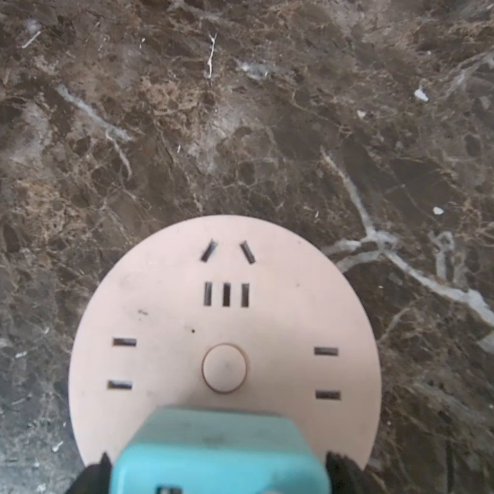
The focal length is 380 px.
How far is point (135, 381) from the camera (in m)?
0.123
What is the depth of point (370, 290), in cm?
15.9
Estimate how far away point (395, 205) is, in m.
0.170
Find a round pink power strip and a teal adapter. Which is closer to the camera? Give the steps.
Round pink power strip: pixel (226, 319), depth ≈ 12.7 cm
Teal adapter: pixel (199, 464), depth ≈ 6.9 cm
Comparison: 6.9 < 12.7
Closer to the camera: teal adapter
